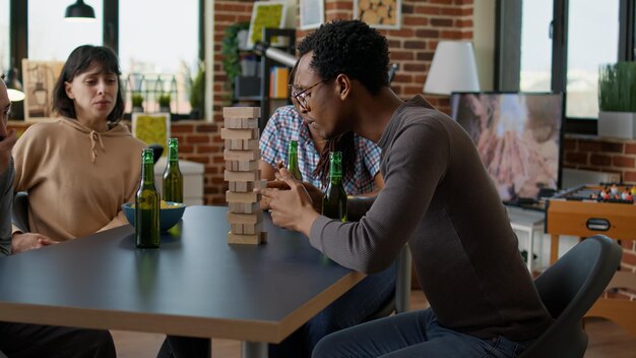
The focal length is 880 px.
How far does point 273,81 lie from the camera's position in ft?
20.1

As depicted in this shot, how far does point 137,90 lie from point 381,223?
205 inches

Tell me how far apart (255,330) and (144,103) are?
552 centimetres

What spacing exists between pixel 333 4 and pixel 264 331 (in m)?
4.14

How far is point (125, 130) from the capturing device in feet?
10.4

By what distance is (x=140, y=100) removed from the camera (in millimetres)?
6398

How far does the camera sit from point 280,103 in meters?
6.30

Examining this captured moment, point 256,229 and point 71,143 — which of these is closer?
point 256,229

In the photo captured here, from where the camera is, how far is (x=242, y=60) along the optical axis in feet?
21.6

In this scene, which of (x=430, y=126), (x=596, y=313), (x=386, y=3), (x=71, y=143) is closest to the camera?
(x=430, y=126)

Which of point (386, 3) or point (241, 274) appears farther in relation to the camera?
point (386, 3)

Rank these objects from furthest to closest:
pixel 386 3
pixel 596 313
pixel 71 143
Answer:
1. pixel 386 3
2. pixel 596 313
3. pixel 71 143

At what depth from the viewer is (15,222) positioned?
279cm

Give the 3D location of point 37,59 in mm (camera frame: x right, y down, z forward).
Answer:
(-1981, -842, 6211)

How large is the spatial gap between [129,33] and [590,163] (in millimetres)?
3573

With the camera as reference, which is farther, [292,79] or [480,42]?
[480,42]

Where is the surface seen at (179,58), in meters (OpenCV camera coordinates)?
(-1.08, -0.94, 6.84)

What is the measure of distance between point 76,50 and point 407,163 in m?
1.85

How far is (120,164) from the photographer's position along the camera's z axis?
3.03m

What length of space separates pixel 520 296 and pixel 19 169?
1.83 metres

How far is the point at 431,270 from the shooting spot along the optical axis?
1.86m

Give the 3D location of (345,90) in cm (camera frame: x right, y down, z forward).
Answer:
(6, -19, 193)

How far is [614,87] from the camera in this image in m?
4.61
